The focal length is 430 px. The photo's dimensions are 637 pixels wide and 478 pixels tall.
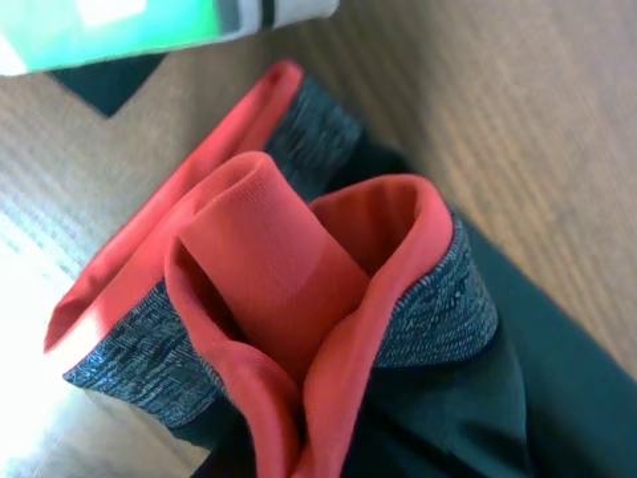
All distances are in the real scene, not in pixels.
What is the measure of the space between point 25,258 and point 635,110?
36.9 centimetres

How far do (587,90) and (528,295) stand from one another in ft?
0.444

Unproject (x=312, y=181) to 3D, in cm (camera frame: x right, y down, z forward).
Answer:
(-0.3, -2.6, 19.6)

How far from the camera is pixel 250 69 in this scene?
0.193 metres

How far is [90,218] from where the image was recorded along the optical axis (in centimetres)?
17.4

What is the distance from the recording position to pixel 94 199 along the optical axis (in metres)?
0.173

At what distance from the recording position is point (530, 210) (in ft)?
0.888

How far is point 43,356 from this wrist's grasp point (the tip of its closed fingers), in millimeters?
134

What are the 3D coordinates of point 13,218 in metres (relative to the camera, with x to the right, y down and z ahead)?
(-0.119, -0.008, 0.163)

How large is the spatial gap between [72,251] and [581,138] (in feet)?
0.983

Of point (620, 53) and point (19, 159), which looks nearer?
point (19, 159)

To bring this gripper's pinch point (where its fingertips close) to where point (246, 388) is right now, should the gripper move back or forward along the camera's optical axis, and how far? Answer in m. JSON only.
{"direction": "back", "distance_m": 0.020}

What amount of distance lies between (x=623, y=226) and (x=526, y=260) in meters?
0.092

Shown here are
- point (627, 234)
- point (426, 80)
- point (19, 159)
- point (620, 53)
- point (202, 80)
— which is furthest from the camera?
point (627, 234)

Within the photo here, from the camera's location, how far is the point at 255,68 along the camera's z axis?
19.4 cm

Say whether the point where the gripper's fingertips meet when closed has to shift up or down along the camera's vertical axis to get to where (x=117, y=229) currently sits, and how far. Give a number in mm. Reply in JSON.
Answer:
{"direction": "up", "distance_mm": 38}

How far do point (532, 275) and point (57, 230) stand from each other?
0.872 ft

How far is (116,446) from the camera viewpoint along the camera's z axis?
0.188 meters

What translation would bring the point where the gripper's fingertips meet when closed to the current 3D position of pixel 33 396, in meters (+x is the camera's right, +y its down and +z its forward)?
(-0.113, 0.031, 0.077)

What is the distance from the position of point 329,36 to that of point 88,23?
119 mm

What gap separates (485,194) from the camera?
10.05 inches

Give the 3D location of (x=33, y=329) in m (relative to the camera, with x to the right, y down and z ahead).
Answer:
(-0.116, 0.037, 0.170)

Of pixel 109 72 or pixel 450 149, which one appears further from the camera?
pixel 450 149

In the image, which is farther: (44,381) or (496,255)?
(496,255)

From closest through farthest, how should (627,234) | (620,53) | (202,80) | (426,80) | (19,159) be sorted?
1. (19,159)
2. (202,80)
3. (426,80)
4. (620,53)
5. (627,234)

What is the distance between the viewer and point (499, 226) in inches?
10.32

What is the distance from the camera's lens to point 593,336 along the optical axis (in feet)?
1.012
